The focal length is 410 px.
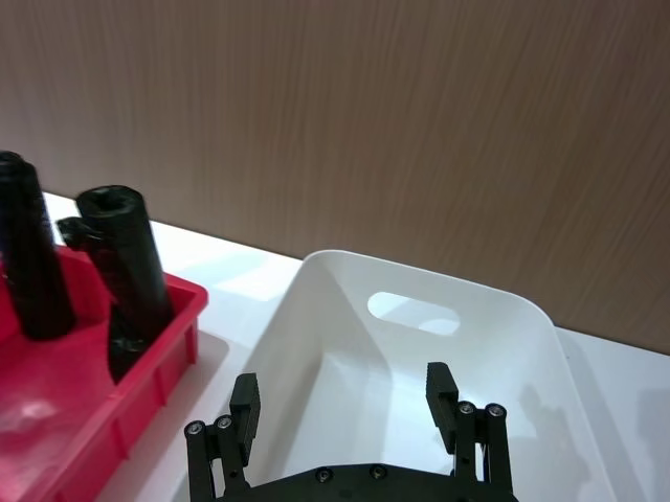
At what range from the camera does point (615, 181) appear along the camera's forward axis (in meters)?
0.40

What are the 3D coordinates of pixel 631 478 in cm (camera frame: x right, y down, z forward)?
(25.3, 19.2, 34.6)

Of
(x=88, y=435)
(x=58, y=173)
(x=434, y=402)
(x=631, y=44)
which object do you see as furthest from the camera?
(x=58, y=173)

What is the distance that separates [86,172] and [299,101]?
0.32 metres

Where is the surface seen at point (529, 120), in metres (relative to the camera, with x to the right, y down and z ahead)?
(0.188, -0.126, 0.393)

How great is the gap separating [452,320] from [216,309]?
241 millimetres

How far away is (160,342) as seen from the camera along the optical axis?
295mm

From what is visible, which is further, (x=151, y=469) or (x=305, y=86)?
(x=305, y=86)

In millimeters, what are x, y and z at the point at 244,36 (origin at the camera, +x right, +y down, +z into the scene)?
(-89, -217, 411)

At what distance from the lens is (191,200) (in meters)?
0.53

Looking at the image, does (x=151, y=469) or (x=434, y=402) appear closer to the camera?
(x=434, y=402)

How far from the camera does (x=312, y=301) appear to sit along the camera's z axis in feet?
1.16

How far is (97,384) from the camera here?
334mm

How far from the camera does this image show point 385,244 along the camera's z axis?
19.62 inches

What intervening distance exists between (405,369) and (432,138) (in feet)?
0.76

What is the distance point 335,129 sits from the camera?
0.44 m

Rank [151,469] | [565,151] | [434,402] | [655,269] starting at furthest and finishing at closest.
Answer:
[655,269] → [565,151] → [151,469] → [434,402]

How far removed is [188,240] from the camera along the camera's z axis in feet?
1.75

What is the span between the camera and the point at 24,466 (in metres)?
0.28

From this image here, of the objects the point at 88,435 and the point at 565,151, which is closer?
the point at 88,435

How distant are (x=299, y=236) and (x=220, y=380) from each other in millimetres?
214

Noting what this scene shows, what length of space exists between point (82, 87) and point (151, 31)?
0.402 feet

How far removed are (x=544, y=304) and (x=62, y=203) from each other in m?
0.64
